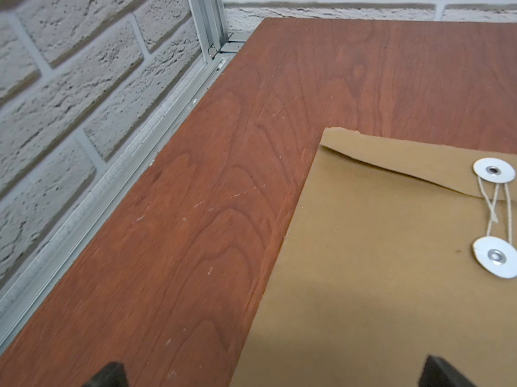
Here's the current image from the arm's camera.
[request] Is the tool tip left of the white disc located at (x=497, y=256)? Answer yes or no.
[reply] Yes.
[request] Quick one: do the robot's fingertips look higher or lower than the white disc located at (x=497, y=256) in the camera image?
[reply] Lower.
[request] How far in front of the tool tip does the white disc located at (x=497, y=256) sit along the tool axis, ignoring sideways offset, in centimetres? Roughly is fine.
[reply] 7
